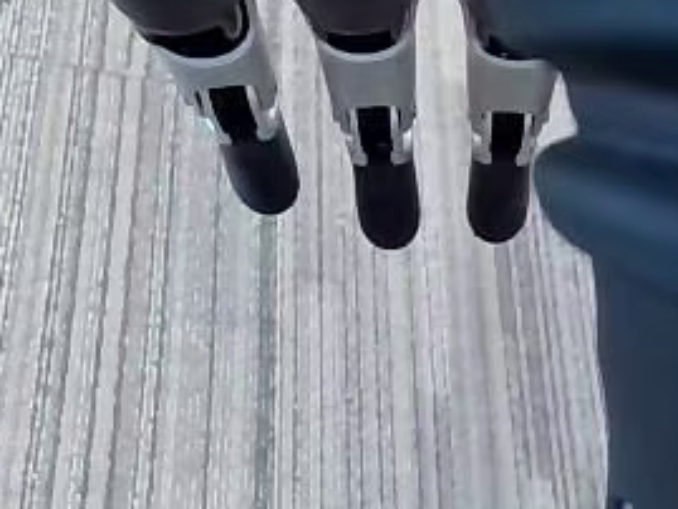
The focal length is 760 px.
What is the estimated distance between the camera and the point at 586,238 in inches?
2.25

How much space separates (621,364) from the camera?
0.059 meters

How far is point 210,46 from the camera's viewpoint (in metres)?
0.134

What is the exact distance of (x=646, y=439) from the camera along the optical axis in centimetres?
5.8

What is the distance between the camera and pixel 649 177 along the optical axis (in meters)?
0.052

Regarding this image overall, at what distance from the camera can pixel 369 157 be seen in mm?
192

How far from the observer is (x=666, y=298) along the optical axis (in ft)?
0.173
